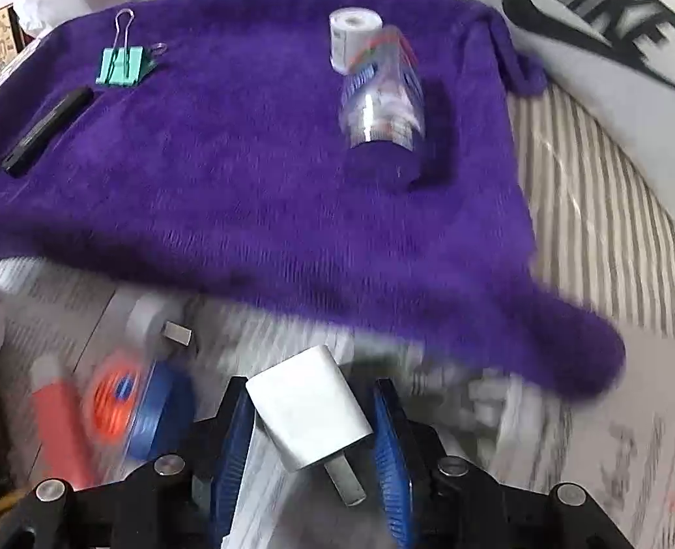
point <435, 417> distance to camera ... 124 millimetres
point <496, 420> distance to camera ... 121 millimetres
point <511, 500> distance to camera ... 67 millimetres
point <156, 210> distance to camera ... 164 millimetres
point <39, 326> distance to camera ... 142 millimetres
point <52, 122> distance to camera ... 194 millimetres
